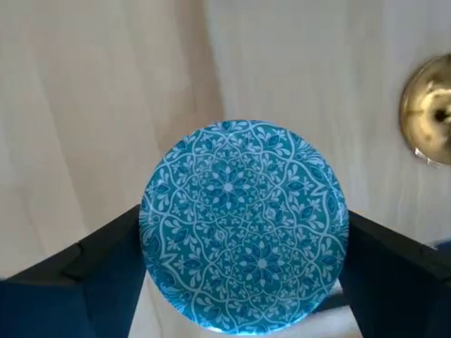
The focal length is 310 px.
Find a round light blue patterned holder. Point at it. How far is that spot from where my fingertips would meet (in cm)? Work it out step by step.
Where the fingertips would meet: at (242, 220), depth ≈ 10.9 cm
Round light blue patterned holder: at (244, 214), depth ≈ 8.4 cm
Ahead = object depth - fingertip depth = 8.4 - 10.9 = -2.5 cm
Right of the fingertips ≈ -0.2 cm
Down from the fingertips ≈ -0.6 cm
Straight-line distance = √(ahead² + right² + down²) = √((-2.5)² + (-0.2)² + (-0.6)²) = 2.6 cm
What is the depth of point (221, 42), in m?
0.161
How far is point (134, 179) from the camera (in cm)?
31.4
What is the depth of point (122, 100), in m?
0.302
